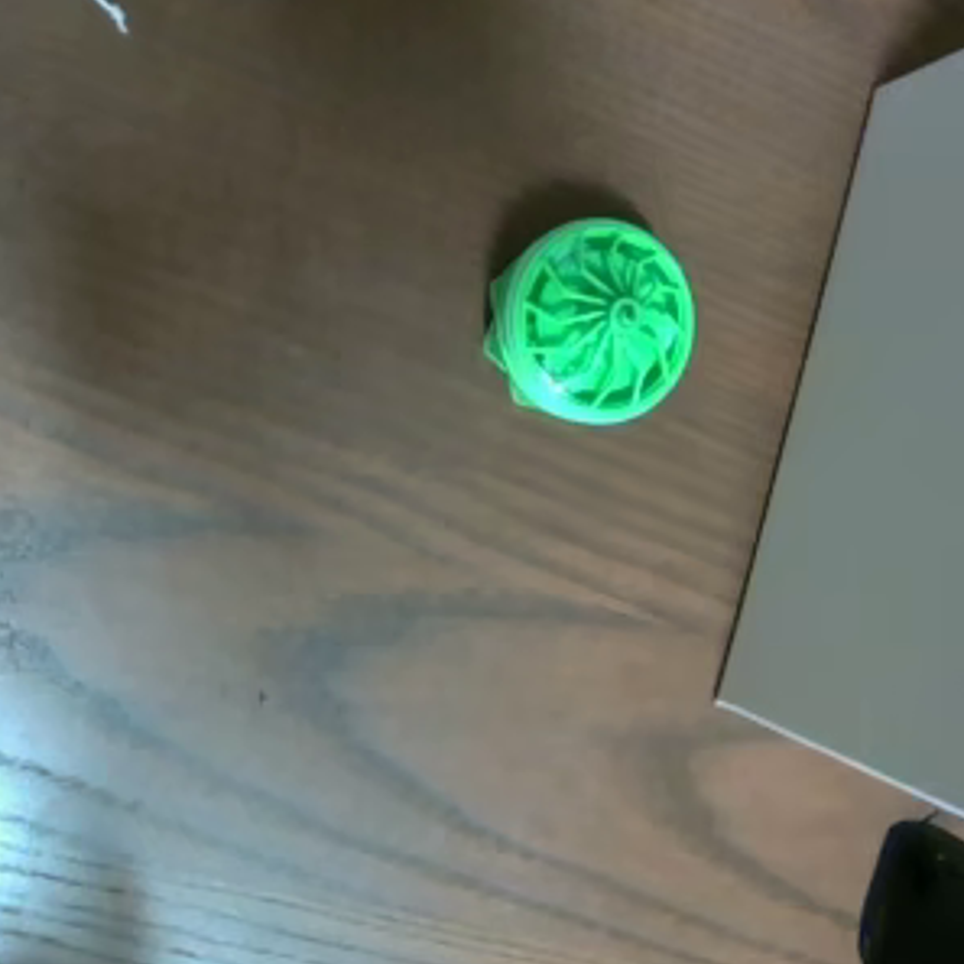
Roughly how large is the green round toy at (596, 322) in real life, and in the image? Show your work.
Actual span ≈ 5.3 cm
Endpoints: (518, 401), (667, 252)
Span in pixels = √((667 - 518)² + (401 - 252)²) = 211 px
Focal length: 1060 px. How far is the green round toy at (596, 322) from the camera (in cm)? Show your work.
Distance = focal length × actual span / span in pixels = 1060 × 5.3 / 211 = 26.6 cm
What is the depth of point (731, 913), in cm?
31.3
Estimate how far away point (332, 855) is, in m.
0.286
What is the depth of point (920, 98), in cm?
28.4
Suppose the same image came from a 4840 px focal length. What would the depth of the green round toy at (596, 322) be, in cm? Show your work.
Distance = focal length × actual span / span in pixels = 4840 × 5.3 / 211 = 121.6 cm
